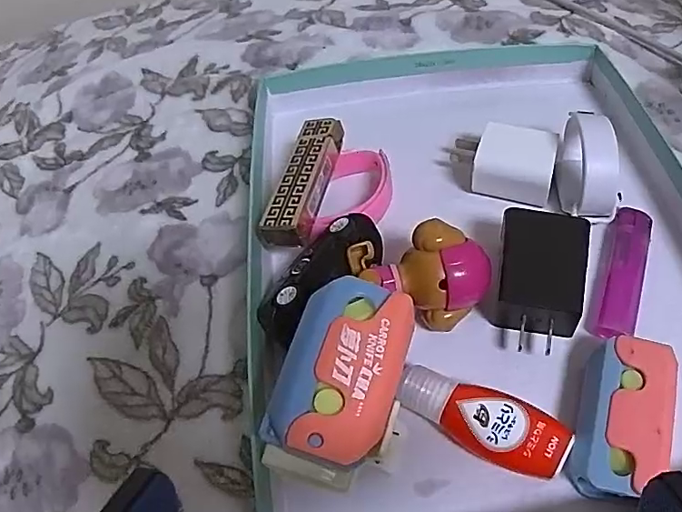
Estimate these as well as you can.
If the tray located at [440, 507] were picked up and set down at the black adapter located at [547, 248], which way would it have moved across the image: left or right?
right
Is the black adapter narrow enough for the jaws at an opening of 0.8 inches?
no
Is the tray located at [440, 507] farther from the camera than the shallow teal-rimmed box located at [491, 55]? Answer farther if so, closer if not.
closer
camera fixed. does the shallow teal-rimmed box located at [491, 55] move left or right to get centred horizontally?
left
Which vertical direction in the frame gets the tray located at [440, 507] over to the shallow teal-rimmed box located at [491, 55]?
up
